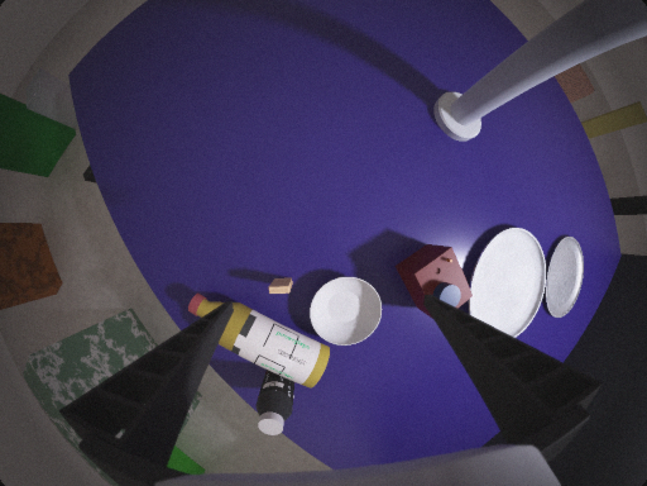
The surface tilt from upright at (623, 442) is 0°.
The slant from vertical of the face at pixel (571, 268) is 89°.
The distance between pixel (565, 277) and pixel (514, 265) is 0.212m.
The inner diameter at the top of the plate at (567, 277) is 0.184m.
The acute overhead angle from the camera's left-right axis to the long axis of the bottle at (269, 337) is 28°.
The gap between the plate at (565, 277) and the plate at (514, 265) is 0.013m.
